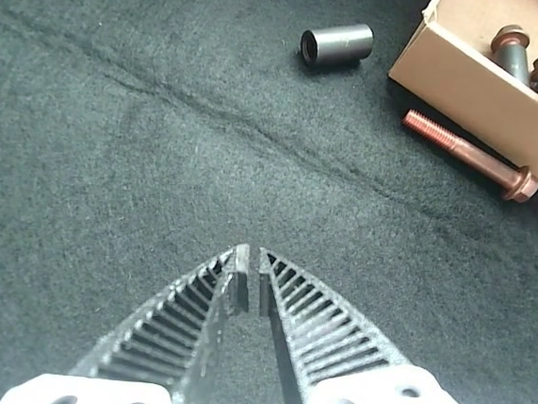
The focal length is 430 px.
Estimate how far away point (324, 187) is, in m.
0.205
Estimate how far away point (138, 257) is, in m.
0.171
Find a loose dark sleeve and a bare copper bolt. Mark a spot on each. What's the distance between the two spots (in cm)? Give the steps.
Loose dark sleeve: at (336, 44), depth ≈ 21.5 cm
Bare copper bolt: at (468, 155), depth ≈ 22.3 cm
Difference across the image ≈ 8.8 cm
Depth difference = 22.3 - 21.5 = 0.8 cm
Total distance = √(difference across the image² + depth difference²) = √(8.8² + 0.8²) = 8.8 cm
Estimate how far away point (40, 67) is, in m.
0.190
